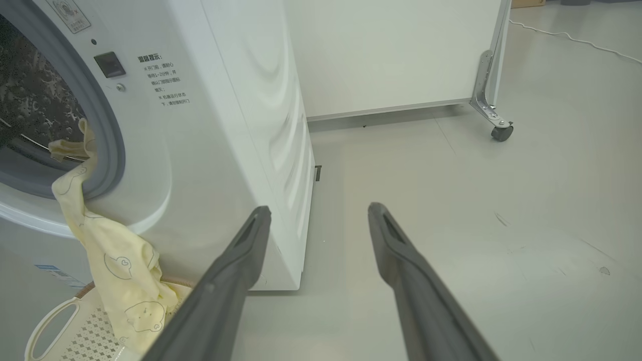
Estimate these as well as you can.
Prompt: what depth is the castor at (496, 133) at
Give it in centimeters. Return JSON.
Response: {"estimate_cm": 80.9}

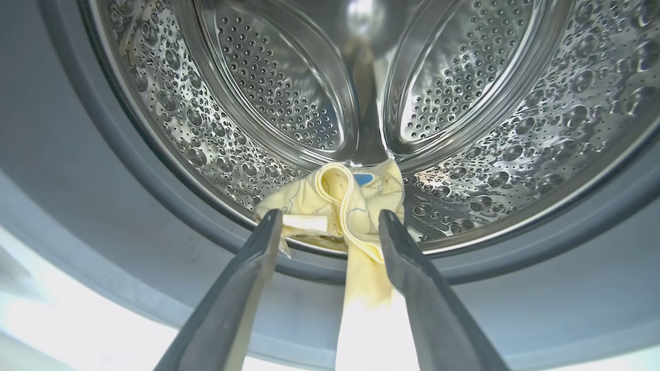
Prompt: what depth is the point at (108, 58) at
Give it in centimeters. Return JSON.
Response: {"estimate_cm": 14.5}

